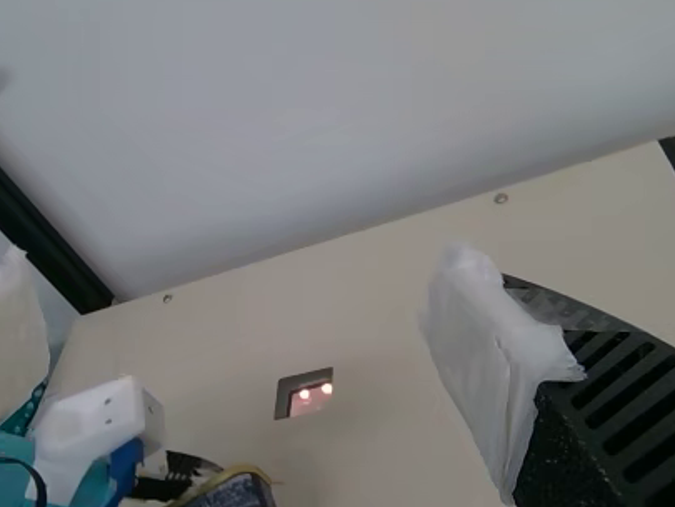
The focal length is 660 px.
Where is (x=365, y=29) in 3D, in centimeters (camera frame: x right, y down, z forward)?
(2.8, -23.0, 69.4)

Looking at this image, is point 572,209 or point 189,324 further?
point 189,324

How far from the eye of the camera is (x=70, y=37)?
70.4 cm

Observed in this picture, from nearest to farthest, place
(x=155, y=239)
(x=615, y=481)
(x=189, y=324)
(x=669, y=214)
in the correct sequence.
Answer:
(x=615, y=481), (x=669, y=214), (x=189, y=324), (x=155, y=239)

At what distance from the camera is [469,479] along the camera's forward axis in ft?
1.712

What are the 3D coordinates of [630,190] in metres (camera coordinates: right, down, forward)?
(0.284, -0.060, 0.670)

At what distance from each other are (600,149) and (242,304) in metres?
0.448

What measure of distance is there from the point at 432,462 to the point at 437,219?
303mm

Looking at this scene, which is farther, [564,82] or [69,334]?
[69,334]

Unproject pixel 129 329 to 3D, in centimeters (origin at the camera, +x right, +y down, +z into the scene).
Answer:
(-27.9, 10.1, 84.9)

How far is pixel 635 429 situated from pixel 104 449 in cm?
36.7

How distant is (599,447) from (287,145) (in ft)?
2.398

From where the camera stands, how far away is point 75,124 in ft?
2.539

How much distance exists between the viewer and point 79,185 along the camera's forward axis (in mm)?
833

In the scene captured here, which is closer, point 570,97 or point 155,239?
point 570,97

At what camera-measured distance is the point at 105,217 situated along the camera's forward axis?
868mm

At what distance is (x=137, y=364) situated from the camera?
79.2 centimetres

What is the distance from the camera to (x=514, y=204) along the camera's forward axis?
724mm

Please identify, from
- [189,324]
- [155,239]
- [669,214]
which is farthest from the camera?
[155,239]

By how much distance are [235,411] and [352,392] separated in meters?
0.131

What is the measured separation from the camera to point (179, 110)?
29.88 inches

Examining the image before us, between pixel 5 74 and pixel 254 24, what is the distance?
299 millimetres

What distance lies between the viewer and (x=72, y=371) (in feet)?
2.753
